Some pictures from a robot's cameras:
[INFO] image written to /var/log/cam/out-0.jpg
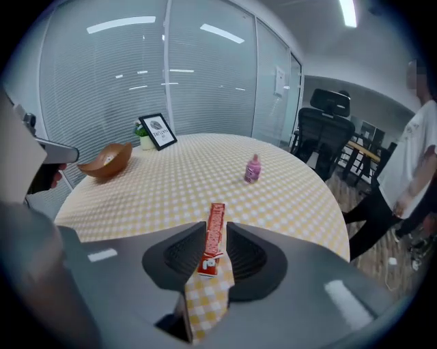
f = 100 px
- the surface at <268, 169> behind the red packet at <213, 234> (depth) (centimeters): 15.9
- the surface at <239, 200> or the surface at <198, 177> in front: surface at <239, 200>
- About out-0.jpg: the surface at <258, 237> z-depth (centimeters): 6.8
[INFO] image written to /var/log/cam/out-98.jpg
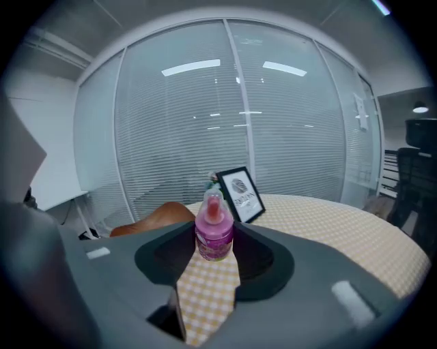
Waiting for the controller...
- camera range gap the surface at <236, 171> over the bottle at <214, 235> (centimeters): 31.3
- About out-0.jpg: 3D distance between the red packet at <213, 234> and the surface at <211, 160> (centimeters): 26.6
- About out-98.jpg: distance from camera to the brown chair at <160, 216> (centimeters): 32.0
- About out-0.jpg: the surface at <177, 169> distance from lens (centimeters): 31.6
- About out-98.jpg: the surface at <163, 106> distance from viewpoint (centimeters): 61.1
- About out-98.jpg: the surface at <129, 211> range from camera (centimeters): 75.7
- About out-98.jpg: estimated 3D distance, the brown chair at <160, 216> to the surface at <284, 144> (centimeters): 79.9
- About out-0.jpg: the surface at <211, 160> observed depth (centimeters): 36.6
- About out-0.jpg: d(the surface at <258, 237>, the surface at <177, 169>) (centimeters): 30.3
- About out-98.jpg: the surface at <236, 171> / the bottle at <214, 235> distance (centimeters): 32.8
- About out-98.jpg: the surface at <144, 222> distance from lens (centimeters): 27.9
